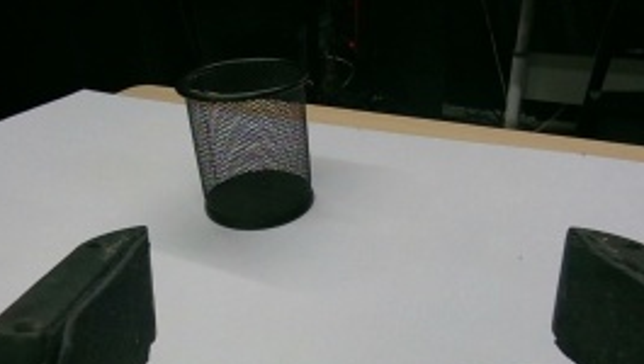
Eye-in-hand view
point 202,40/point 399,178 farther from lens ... Point 202,40.
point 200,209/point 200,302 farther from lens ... Point 200,209.
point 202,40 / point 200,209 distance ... 1368mm.
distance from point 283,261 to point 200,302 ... 60mm.
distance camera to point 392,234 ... 356mm.
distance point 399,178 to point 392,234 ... 82mm.
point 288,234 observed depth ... 363mm.
